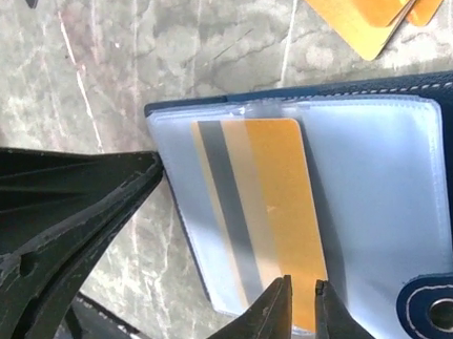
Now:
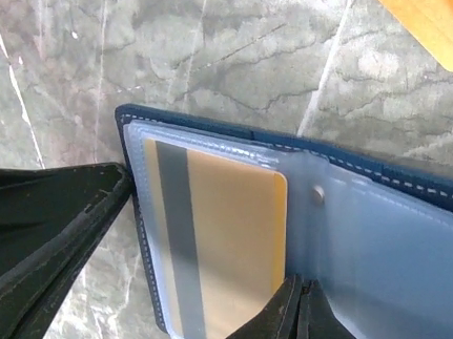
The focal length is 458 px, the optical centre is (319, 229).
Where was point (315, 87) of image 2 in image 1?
[279, 78]
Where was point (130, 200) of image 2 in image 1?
[164, 180]
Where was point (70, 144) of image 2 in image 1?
[119, 132]
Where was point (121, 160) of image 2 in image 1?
[153, 146]
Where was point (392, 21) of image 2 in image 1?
[324, 22]
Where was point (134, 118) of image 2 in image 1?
[155, 110]
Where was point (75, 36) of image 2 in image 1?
[117, 45]
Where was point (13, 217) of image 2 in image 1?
[65, 185]
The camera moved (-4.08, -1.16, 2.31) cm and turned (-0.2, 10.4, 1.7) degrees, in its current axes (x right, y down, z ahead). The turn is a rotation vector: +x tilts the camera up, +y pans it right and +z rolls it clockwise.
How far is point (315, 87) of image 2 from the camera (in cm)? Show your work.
Match in image 1: (279, 78)
Lens distortion: small
With the camera's turn undone = (279, 78) rotated by (0.2, -10.4, -1.7) degrees = (188, 74)
Disparity in x = 188 - 315 = -127 px
Pixels from centre = 188 - 319 = -131 px
Depth = (focal length * move right - pixels from centre * move ahead) / disparity = (458 * (-4.08) - (-131) * 2.31) / (-127) = (-1868.64 - (-302.61)) / (-127) = -1566.03 / (-127) = 12.3 cm
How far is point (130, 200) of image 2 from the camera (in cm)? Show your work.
Match in image 1: (164, 180)
Lens distortion: small
With the camera's turn undone = (164, 180) rotated by (0.2, -10.4, -1.7) degrees = (62, 180)
Disparity in x = 62 - 130 = -68 px
Pixels from centre = 62 - 319 = -257 px
Depth = (focal length * move right - pixels from centre * move ahead) / disparity = (458 * (-4.08) - (-257) * 2.31) / (-68) = (-1868.64 - (-593.67)) / (-68) = -1274.97 / (-68) = 18.7 cm
